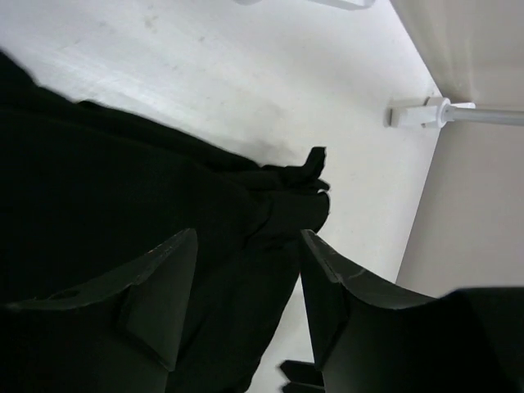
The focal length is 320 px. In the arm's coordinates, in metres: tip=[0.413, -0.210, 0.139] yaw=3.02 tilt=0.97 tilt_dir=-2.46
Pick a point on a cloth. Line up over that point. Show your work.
Cloth: at (104, 182)
Spot straight below the gripper: (160, 202)
Error right in the image ~ -0.032 m
Error up in the image ~ 0.018 m
Image right, in the arm's axes = (cos(yaw), sin(yaw)) = (cos(3.02), sin(3.02)) = (-0.993, 0.121)
Image up, in the arm's axes = (-sin(yaw), cos(yaw)) = (-0.121, -0.993)
Move = error right * image right + error up * image up = -0.032 * (-0.993, 0.121) + 0.018 * (-0.121, -0.993) = (0.030, -0.022) m
Goal = tip + move = (0.413, -0.210) + (0.030, -0.022) = (0.443, -0.232) m
Distance to move = sqrt(0.030**2 + (-0.022)**2) = 0.037 m
Lined up before the move (within 0.02 m)? 0.037 >= 0.02, so no
